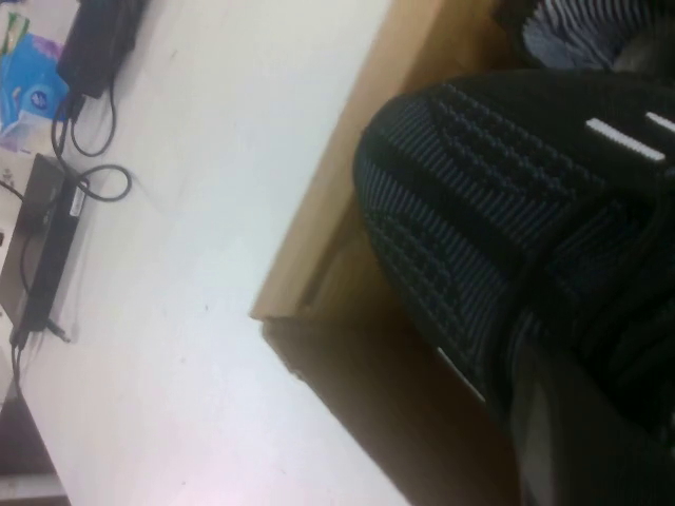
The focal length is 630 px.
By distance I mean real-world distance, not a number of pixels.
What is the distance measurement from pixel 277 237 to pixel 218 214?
3.46 inches

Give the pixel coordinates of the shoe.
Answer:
(475, 200)

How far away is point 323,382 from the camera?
0.821ft

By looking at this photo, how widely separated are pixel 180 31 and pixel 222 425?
1.358 ft

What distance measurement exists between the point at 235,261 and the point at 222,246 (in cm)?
2.6

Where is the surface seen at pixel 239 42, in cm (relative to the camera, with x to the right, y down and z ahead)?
(-8.0, -19.7, 57.8)

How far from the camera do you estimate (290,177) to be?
0.492m

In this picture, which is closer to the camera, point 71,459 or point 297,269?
point 297,269

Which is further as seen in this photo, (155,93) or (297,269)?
(155,93)

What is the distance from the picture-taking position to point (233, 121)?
0.562 m

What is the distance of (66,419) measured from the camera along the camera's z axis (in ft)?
2.256

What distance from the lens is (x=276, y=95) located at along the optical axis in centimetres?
52.6

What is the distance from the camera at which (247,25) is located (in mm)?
576

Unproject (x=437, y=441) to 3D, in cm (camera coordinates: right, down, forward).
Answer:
(4.1, 6.9, 24.3)

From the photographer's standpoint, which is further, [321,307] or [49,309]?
[49,309]

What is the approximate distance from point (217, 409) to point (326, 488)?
0.137 meters

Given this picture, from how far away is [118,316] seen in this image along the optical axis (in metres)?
0.644

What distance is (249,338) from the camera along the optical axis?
1.601 feet
